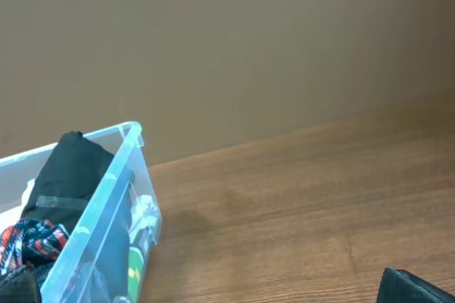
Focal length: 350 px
Distance the end effector must still advance to draw even with the container located at <107, 200>, in inches?

7.2

The container located at <107, 200>: left or right of the hand?

left

